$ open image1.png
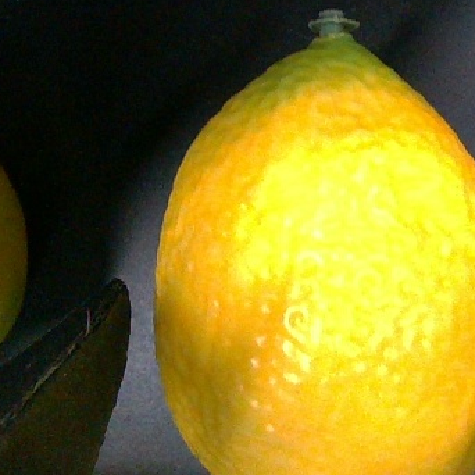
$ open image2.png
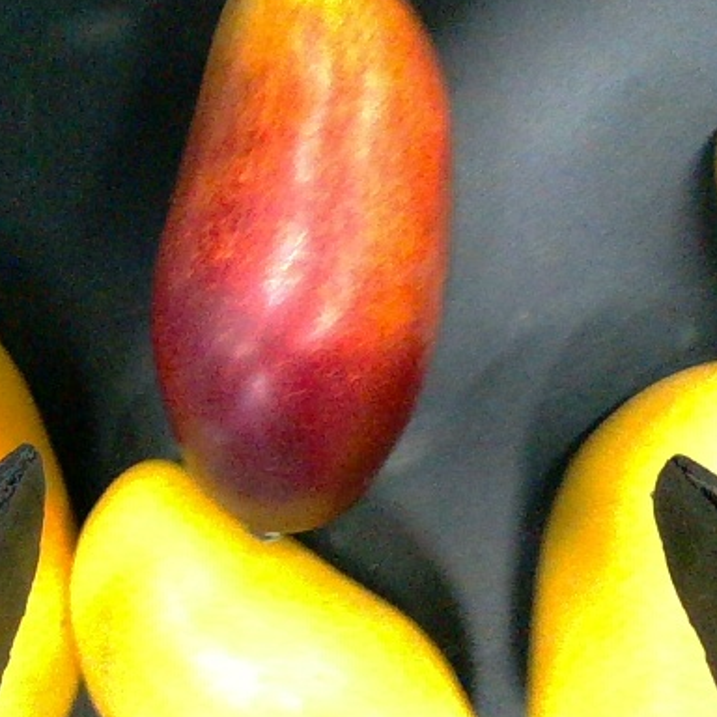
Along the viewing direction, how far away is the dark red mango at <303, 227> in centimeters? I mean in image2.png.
approximately 12.6 cm
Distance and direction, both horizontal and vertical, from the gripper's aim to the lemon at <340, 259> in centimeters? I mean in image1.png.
0.4 cm left, then 2.6 cm up
